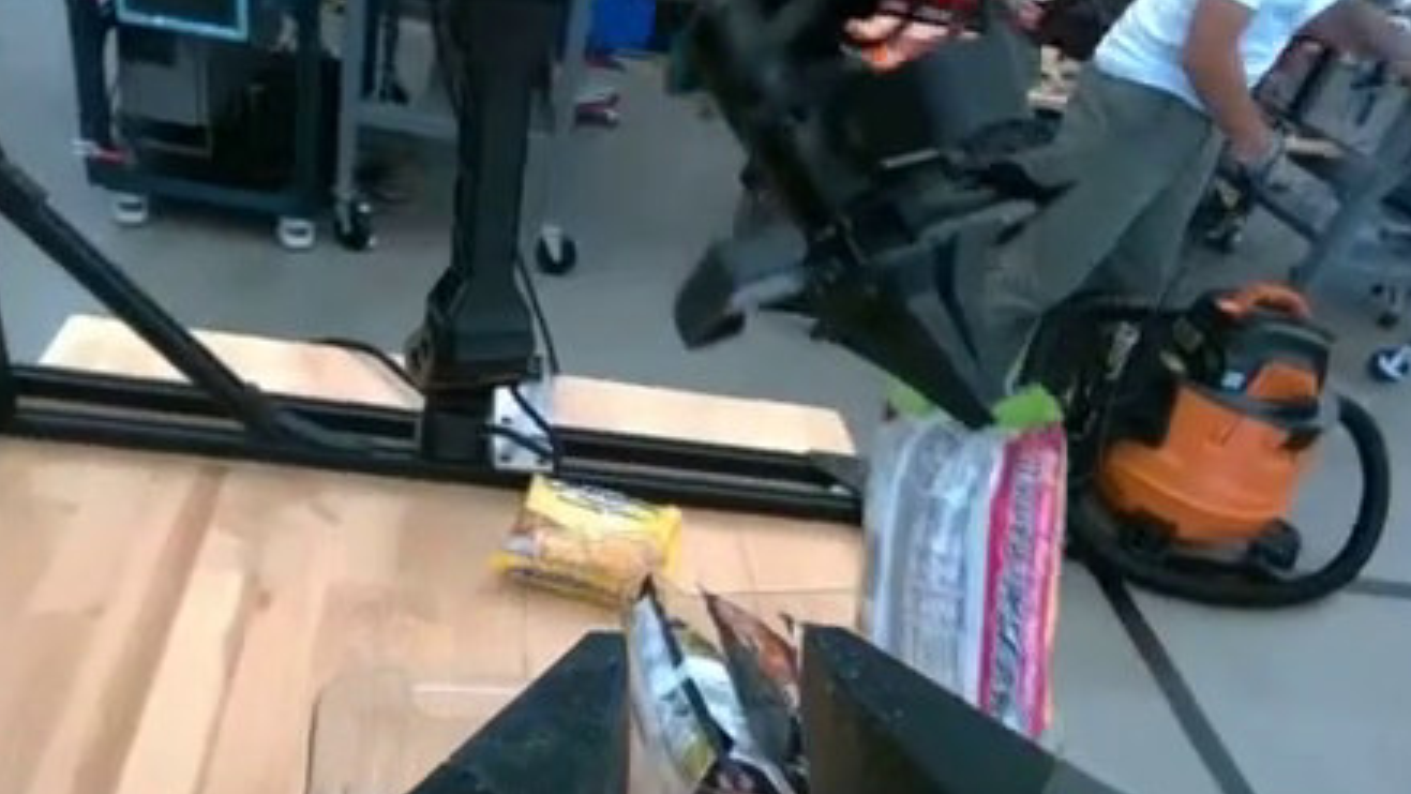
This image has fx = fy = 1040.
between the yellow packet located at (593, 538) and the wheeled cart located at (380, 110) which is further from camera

the wheeled cart

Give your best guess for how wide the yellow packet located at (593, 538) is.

roughly 0.4 feet

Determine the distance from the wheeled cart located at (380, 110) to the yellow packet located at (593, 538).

roughly 7.7 feet

